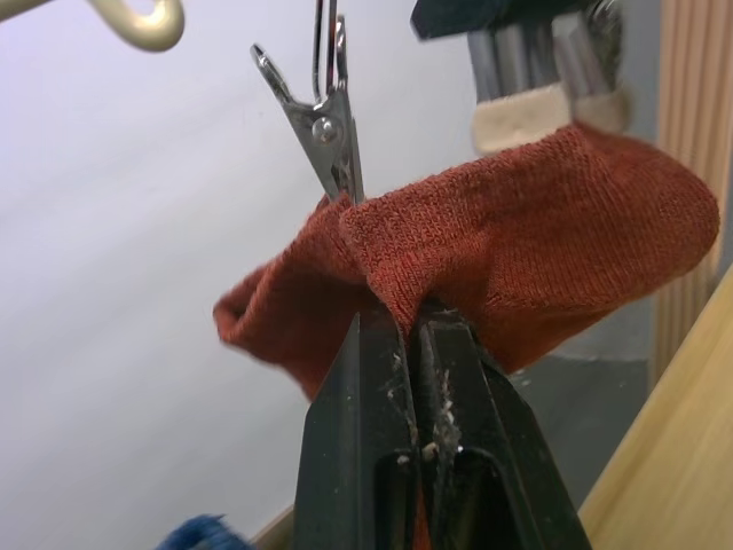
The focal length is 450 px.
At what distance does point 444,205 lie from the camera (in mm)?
88

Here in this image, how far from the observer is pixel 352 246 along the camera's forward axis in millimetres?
86

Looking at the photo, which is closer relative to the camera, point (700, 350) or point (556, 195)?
point (556, 195)

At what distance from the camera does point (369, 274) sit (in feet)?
0.274

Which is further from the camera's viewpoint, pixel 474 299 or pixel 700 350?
pixel 700 350

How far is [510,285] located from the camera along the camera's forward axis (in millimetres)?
95

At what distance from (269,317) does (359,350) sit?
1.43 inches

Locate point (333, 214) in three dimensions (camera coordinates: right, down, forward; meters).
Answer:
(-0.006, -0.012, 0.091)

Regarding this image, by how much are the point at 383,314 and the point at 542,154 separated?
0.044 meters

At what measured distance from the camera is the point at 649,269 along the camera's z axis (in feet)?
0.298

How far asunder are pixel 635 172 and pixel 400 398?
2.66 inches

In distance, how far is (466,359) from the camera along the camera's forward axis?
0.069m

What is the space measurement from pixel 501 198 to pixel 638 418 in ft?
0.810

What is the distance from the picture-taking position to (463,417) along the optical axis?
0.061m

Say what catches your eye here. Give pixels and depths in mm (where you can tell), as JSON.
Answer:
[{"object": "silver clip", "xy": [326, 127]}, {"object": "rust-red sock", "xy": [538, 245], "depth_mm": 93}]

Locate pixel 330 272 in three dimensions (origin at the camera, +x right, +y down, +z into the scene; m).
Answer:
(-0.007, 0.000, 0.094)

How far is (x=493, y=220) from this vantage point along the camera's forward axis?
9.2 cm

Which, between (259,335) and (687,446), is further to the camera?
(687,446)
